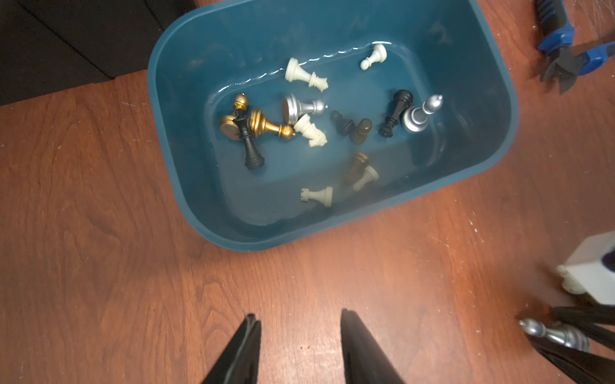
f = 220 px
> How far forward along the gripper's pointing direction does the gold pawn at (x=261, y=125) sit relative to the gripper's fingertips? Tell me briefly.
13.8 centimeters or so.
> L/R offset to the gold pawn at (x=261, y=125) from the tips? Tell me briefly.
Looks like 3.8 centimeters left.
> Along the gripper frame's vertical axis, how far is the shallow teal plastic storage box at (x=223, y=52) from where the gripper points? Answer in a sentence.
Jog 10.6 centimeters up.
> For the gold pawn at (x=261, y=125), give the up-or-down offset from the gripper's boresight in the wrist image. Tell me briefly.
Estimate: 5.2 centimeters up.
> How far does the arm still need to advance before the fingertips are even with the shallow teal plastic storage box? Tell me briefly.
Estimated 14.8 centimeters.
> Which way must you shift to be aligned with the shallow teal plastic storage box: left or right? Tell me briefly.
Left for the shallow teal plastic storage box.
